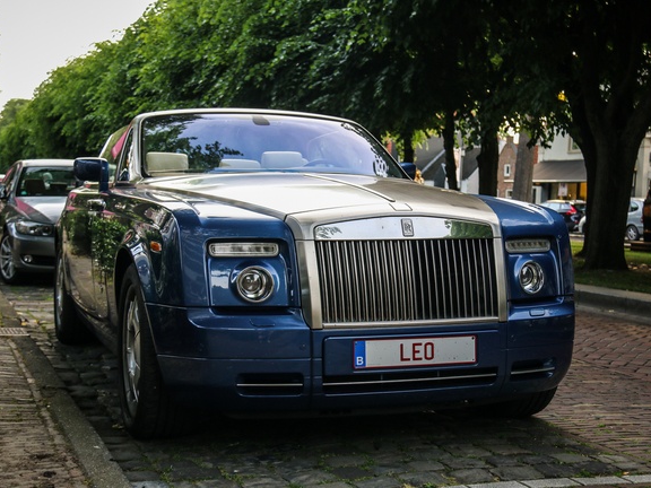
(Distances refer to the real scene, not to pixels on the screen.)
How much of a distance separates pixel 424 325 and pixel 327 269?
19.7 inches

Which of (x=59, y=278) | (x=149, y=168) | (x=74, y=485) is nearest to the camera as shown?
(x=74, y=485)

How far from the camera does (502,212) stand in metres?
3.96

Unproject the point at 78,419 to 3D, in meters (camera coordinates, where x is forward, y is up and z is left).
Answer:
(4.21, -0.90, 1.26)

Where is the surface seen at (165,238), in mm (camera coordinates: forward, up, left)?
(3604, 22, 698)

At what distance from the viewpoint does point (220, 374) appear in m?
3.45

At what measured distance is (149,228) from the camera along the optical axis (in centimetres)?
385

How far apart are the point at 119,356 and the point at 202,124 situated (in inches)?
64.7

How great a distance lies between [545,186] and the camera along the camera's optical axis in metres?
52.6

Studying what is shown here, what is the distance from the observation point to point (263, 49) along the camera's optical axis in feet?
70.9

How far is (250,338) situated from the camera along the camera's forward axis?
341 centimetres

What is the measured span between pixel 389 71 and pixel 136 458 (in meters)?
15.4

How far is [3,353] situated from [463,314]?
385cm

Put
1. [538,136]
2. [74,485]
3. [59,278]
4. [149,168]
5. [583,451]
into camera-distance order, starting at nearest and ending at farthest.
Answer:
1. [74,485]
2. [583,451]
3. [149,168]
4. [59,278]
5. [538,136]

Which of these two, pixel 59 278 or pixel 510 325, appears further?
pixel 59 278

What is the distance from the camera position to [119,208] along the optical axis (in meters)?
4.61

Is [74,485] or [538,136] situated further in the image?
[538,136]

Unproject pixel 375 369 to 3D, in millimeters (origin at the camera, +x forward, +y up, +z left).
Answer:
(3521, -539, -215)

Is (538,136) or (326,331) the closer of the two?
(326,331)

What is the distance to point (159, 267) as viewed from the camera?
362cm

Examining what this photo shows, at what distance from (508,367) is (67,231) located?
12.9 ft

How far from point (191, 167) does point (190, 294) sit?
5.38ft

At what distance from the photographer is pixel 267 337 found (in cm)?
341
